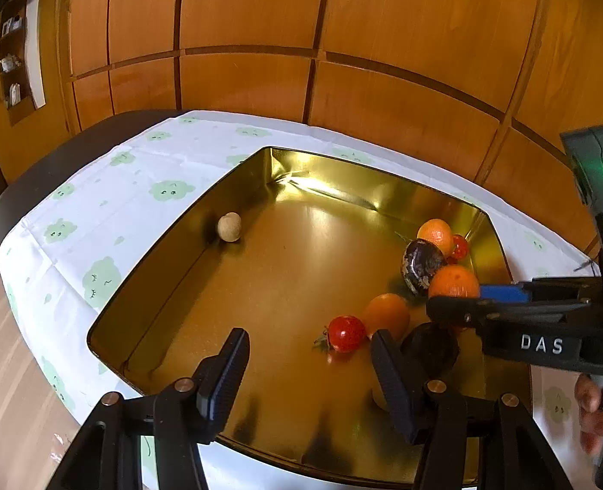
Prompt: Given the surface at (175, 116) and the surface at (457, 252), return the one farther from the camera.
Response: the surface at (175, 116)

Prompt: camera to the surface at (410, 409) distance pls
(in millimetres)
Response: approximately 63 mm

Prompt: Based on this photo, what's the distance between the surface at (343, 253) and the surface at (421, 268), in millimetres?
Response: approximately 77 mm

Prompt: Which is nearer to us in this shot, the surface at (421, 268) or the surface at (228, 197)?
Response: the surface at (421, 268)

